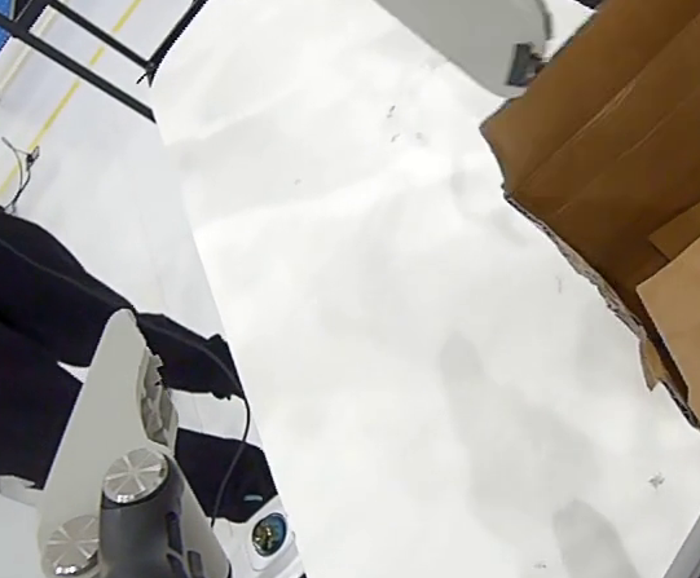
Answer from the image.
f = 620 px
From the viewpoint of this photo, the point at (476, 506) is 8.9 inches away.
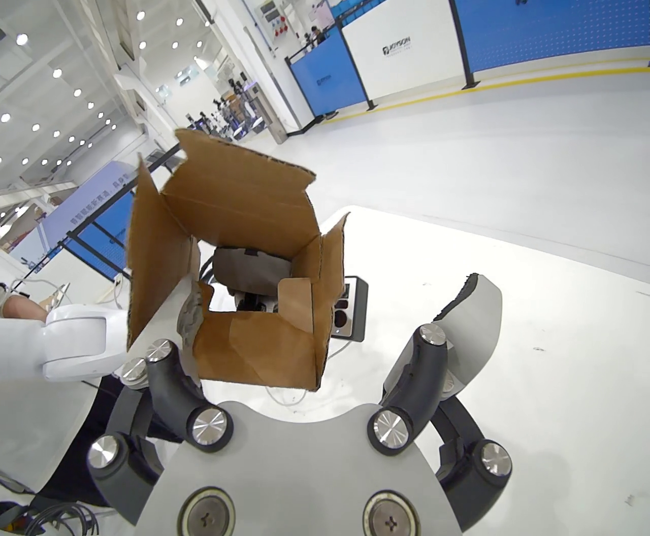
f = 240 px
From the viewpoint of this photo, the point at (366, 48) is 101.1 inches away.
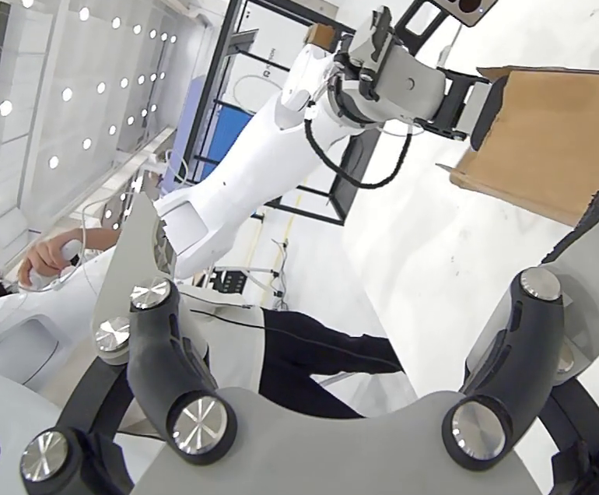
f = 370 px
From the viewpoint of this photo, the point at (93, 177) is 222.6 inches away.
